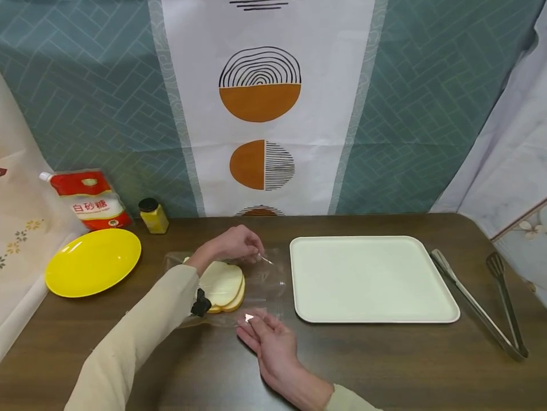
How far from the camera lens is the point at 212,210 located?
2.328ft

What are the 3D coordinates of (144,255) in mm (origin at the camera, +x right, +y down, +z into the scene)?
(-312, 134, 635)

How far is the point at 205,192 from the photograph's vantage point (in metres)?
0.67

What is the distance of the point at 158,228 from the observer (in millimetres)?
668

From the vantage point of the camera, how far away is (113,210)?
63.7cm

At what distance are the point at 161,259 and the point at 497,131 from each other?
2.729 feet

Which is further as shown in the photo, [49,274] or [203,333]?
[49,274]

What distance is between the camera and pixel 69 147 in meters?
0.53

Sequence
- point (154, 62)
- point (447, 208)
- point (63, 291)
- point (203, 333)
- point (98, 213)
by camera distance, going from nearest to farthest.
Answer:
1. point (154, 62)
2. point (203, 333)
3. point (63, 291)
4. point (98, 213)
5. point (447, 208)

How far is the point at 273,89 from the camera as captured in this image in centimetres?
50.2

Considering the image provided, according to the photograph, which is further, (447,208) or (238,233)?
(447,208)

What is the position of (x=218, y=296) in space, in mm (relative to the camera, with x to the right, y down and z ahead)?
(-107, 196, 516)

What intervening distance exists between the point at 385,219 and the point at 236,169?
433mm

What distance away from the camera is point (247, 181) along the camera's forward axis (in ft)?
2.14

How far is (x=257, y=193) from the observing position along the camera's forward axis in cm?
68.4

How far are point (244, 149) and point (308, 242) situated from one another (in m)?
0.28

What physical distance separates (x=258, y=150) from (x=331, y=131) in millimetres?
162

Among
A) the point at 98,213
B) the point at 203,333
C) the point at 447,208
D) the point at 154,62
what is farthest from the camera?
the point at 447,208

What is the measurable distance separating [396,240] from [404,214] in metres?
0.15

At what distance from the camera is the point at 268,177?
25.60 inches

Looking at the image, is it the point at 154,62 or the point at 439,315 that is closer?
the point at 154,62

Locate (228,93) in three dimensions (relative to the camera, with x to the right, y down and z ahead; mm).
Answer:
(-84, -229, 493)

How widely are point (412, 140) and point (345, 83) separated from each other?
20.8 cm
